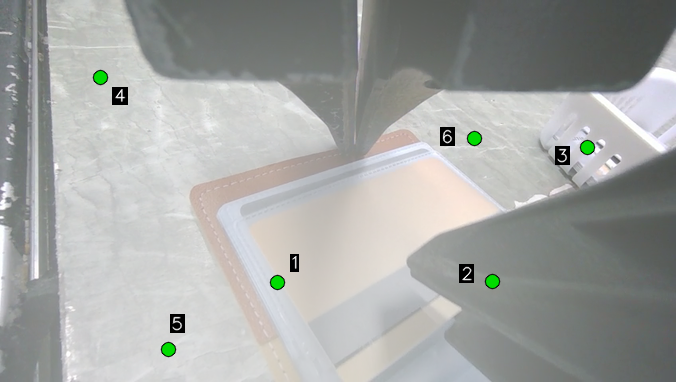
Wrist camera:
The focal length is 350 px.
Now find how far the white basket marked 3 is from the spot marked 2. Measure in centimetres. Approximately 14.3 cm
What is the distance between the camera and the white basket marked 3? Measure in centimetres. Approximately 16.4 cm
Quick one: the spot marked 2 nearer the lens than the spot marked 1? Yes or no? Yes
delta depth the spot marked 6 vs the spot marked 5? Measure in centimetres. Approximately 9.3 cm
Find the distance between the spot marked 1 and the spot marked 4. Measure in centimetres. Approximately 12.4 cm
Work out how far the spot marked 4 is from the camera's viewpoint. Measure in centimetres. Approximately 14.7 cm
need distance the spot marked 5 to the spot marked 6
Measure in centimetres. Approximately 16.4 cm
